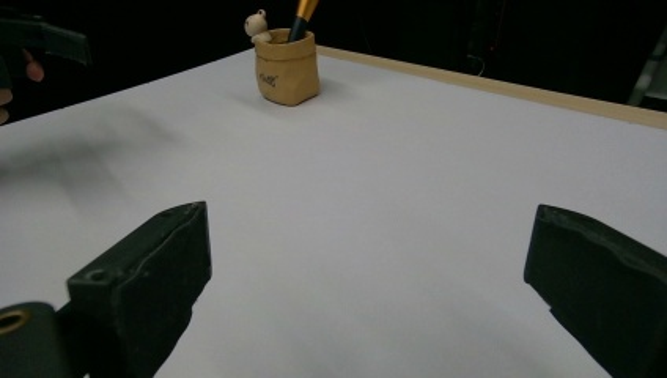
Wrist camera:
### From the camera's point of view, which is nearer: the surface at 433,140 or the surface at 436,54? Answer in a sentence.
Between the surface at 433,140 and the surface at 436,54, the one that comes first in depth is the surface at 433,140.

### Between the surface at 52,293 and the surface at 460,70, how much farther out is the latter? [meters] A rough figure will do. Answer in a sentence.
Along the optical axis, the surface at 460,70 is offset behind the surface at 52,293 by 1.44 m.

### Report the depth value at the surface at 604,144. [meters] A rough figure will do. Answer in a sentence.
Seen from the camera, the surface at 604,144 lies at a depth of 0.31 m.

